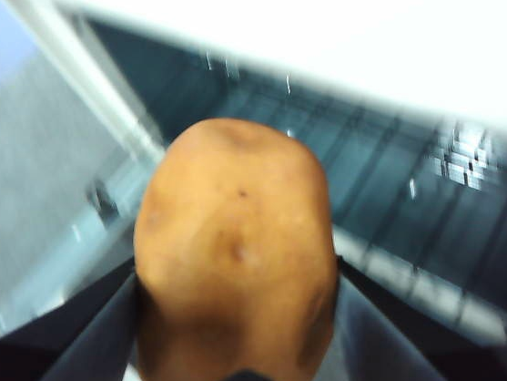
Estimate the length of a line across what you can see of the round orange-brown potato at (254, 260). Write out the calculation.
True size: about 5.3 cm
Endpoints: (136, 264), (335, 258)
Size in pixels = sqrt((335 - 136)^2 + (264 - 258)^2) = 199 px
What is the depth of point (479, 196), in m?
0.273
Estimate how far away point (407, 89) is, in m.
0.110
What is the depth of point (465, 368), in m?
0.069
